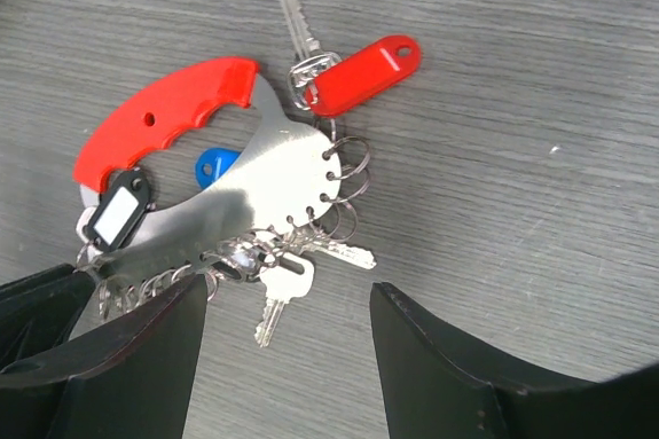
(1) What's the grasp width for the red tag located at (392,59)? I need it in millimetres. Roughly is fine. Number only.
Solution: 17
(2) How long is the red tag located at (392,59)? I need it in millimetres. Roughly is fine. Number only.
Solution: 48
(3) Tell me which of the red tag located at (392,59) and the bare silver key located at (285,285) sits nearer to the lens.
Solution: red tag
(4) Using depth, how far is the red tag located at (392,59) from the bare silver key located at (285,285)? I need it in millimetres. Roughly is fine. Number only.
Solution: 110
